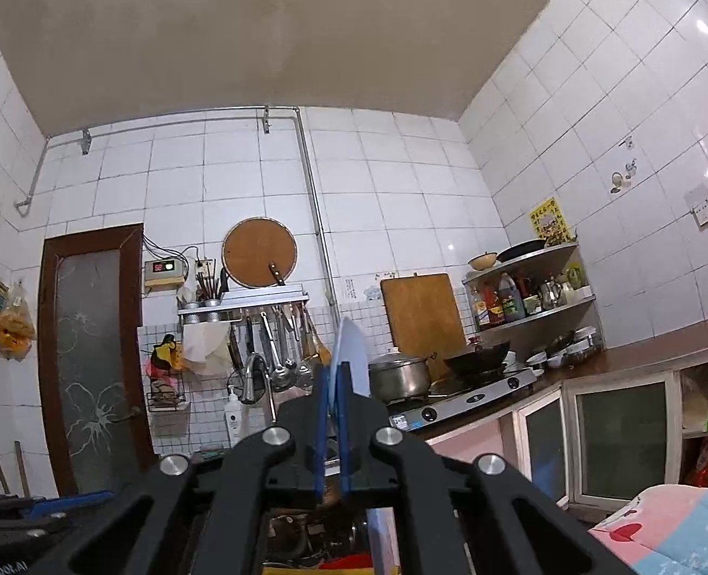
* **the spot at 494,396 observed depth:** 45.1 inches.
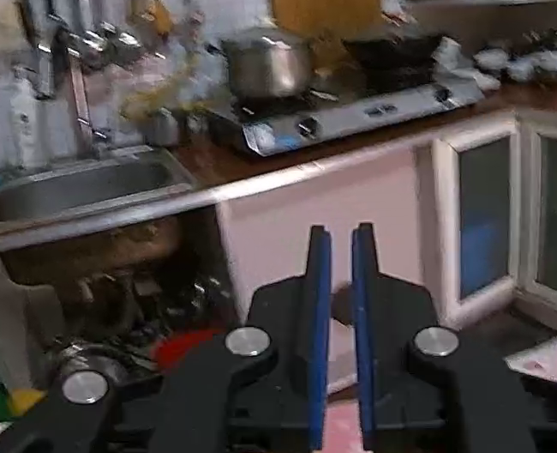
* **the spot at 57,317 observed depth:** 63.5 inches.
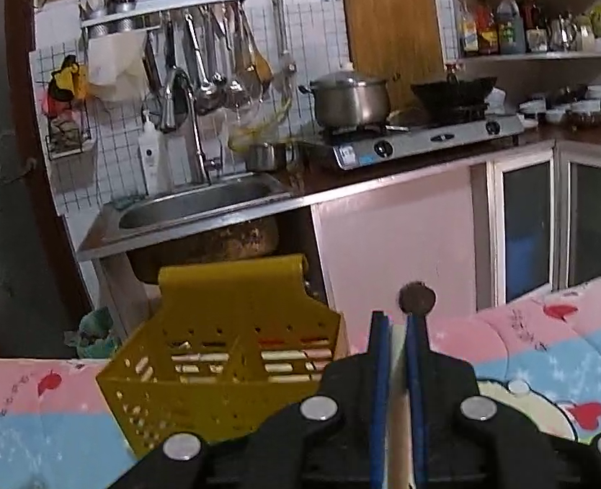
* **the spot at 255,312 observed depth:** 11.7 inches.
